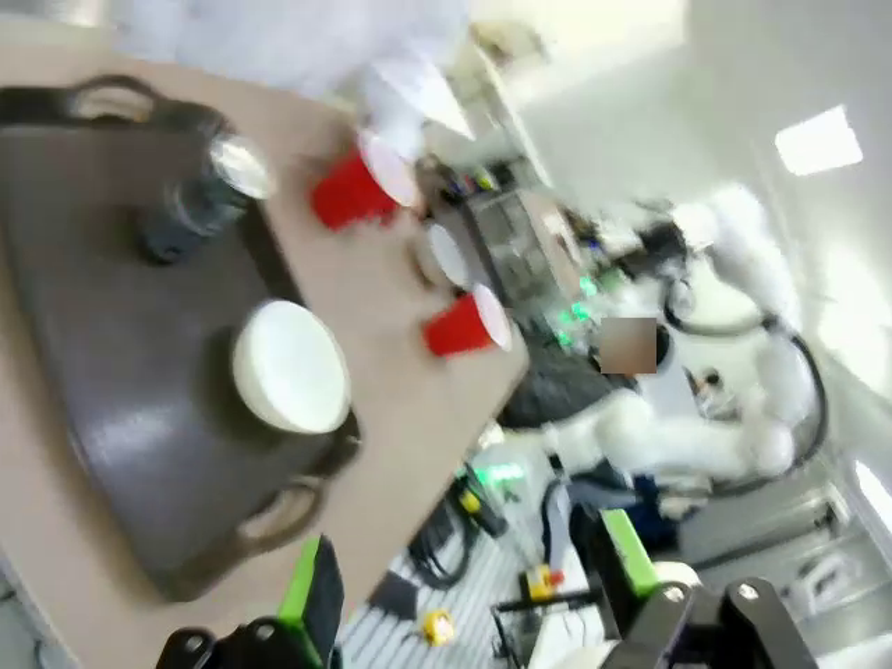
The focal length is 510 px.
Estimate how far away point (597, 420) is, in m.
1.098
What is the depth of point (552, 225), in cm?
257.4
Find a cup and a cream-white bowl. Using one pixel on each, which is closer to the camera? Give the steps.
Cup: at (475, 324), depth ≈ 73.2 cm
Cream-white bowl: at (289, 368), depth ≈ 39.6 cm
Compare the depths: 39.6 < 73.2
Answer: cream-white bowl
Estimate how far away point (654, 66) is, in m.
3.493
